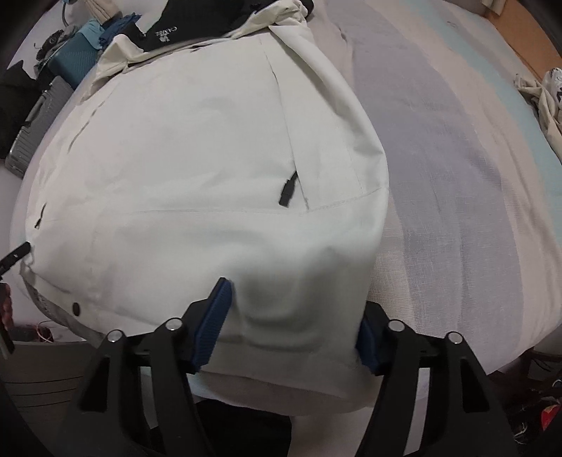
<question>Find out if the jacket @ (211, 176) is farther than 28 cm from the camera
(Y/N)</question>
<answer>N</answer>
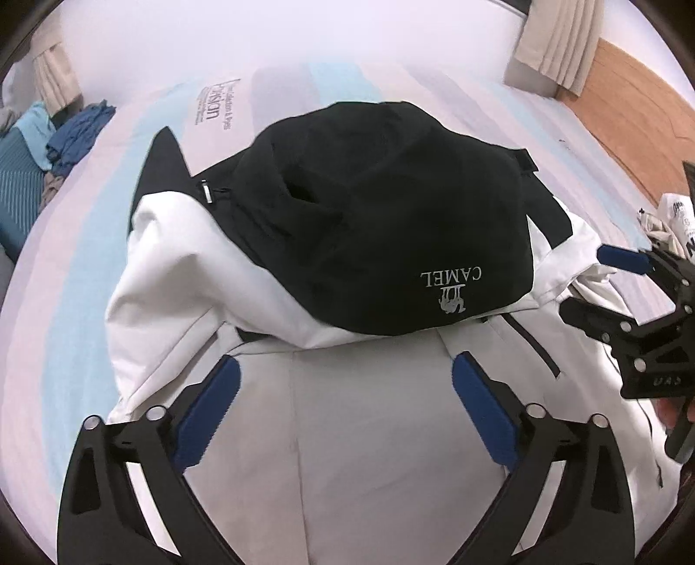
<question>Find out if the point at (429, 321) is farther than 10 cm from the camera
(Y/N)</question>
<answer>Y</answer>
